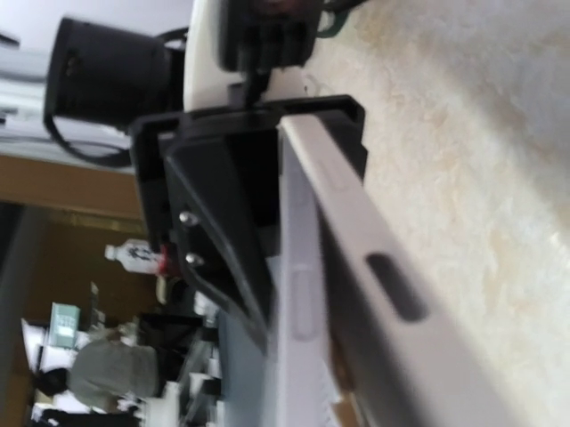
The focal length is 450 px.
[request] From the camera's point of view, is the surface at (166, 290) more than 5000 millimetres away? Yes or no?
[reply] No.
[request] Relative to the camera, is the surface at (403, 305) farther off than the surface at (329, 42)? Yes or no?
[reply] No.
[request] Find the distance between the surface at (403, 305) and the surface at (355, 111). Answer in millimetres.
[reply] Around 136 millimetres.
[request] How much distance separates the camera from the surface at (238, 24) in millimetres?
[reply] Around 135 millimetres.
